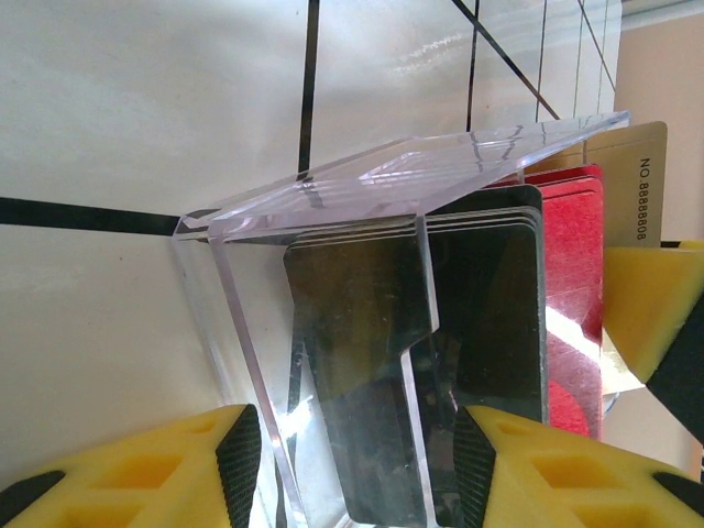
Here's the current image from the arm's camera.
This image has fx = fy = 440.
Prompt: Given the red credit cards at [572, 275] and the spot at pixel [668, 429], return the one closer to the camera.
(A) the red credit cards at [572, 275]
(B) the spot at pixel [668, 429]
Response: (A)

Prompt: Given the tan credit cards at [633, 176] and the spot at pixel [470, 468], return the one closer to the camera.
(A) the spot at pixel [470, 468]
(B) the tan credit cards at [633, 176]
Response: (A)

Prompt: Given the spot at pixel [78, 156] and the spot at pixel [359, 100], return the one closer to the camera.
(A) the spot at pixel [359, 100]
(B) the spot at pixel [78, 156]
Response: (B)

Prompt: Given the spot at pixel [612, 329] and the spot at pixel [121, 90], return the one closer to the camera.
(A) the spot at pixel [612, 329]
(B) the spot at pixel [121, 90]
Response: (B)

